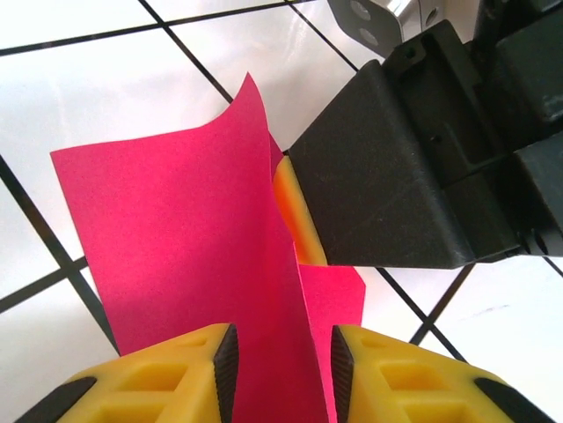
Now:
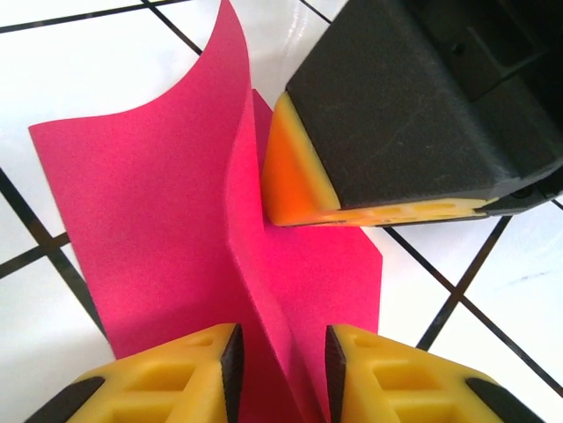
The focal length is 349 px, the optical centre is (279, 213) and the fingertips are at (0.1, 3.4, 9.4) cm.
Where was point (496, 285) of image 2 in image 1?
[463, 316]
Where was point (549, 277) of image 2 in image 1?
[509, 309]
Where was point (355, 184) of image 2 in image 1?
[341, 248]
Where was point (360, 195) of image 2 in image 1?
[344, 258]
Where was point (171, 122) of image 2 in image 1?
[188, 160]
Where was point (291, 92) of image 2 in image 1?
[292, 158]
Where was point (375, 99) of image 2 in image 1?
[363, 177]
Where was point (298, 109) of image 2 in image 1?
[297, 174]
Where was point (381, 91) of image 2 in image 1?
[368, 171]
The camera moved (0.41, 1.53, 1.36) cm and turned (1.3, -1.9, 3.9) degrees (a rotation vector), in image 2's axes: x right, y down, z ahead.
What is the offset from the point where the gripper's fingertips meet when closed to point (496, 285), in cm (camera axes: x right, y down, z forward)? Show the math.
In image 1: (463, 316)
Lens distortion: small
Without the rotation = (463, 316) rotated by (-1.3, 1.9, -3.9) degrees = (486, 313)
Shift in y = 313 − 285 = 28 px
Pixels from centre = 313 − 213 = 100 px
Depth = (focal length × move down − pixels from centre × move ahead) / shift = (349 × 1.53 − 100 × 1.36) / 28 = (533.97 − 136) / 28 = 397.97 / 28 = 14.2 cm
Right of the camera = (x − centre x) × depth / focal length = (496 − 279) × 14.2 / 349 = 8.8 cm
Down from the camera = (y − centre y) × depth / focal length = (285 − 213) × 14.2 / 349 = 2.9 cm
From the fingertips = (right, down, depth) − fingertips = (8.8, 2.9, 14.2) − (0.1, 3.4, 9.4) = (8.7, -0.5, 4.8) cm
If I closed now, would that point be between the fingertips? no
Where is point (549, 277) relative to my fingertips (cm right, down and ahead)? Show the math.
In image 1: (509, 309)
Lens distortion: small
Without the rotation = (509, 309) rotated by (-1.3, 1.9, -3.9) degrees = (534, 303)
Shift in y = 303 − 277 = 26 px
Pixels from centre = 303 − 213 = 90 px
Depth = (focal length × move down − pixels from centre × move ahead) / shift = (349 × 1.53 − 90 × 1.36) / 26 = (533.97 − 122.4) / 26 = 411.57 / 26 = 15.8 cm
Right of the camera ≈ 12.4 cm
Down from the camera ≈ 2.9 cm
From the fingertips = (right, down, depth) − fingertips = (12.4, 2.9, 15.8) − (0.1, 3.4, 9.4) = (12.3, -0.5, 6.4) cm
If I closed now, would that point be between the fingertips? no
